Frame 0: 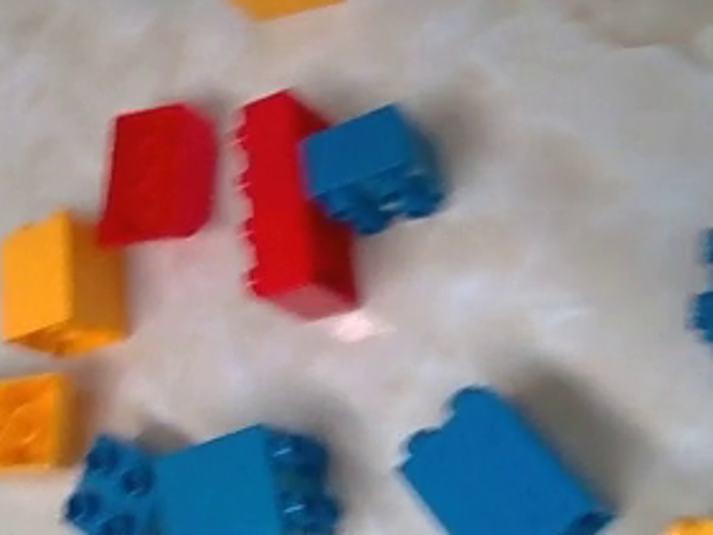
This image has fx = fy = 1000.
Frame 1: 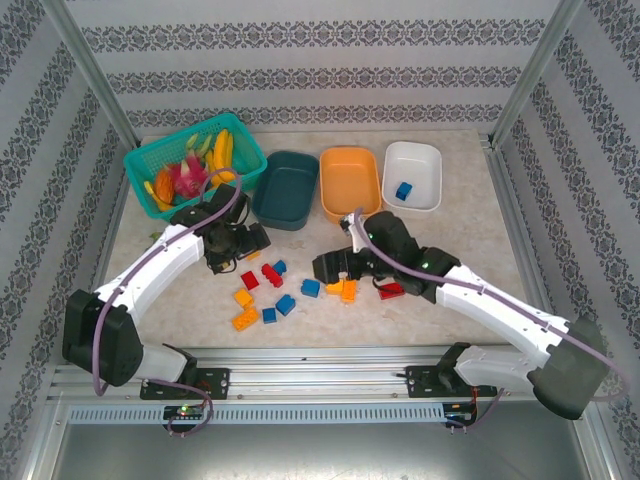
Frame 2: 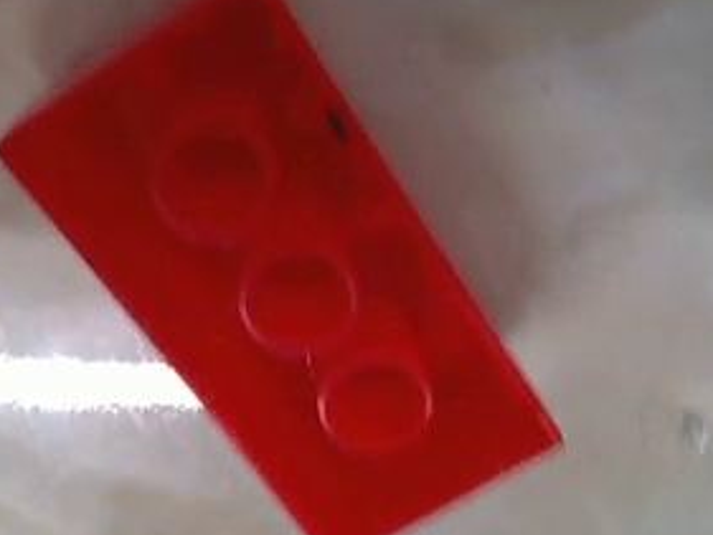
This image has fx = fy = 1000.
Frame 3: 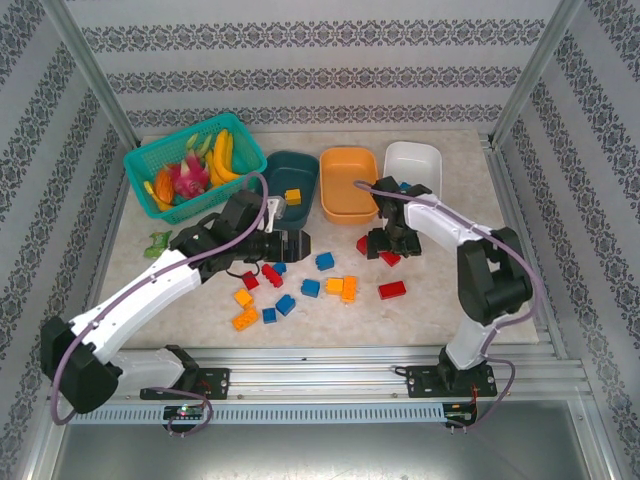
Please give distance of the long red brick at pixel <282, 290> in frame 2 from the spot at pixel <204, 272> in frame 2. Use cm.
0.8 cm
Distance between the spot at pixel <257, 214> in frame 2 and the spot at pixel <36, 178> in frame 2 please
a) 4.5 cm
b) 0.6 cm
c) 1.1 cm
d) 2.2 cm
d)
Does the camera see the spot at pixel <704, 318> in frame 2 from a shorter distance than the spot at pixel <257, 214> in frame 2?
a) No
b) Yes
a)
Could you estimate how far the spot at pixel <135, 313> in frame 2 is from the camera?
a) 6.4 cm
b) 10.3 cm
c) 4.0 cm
b)
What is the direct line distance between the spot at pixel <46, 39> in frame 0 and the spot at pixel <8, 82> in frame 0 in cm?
2.5 cm
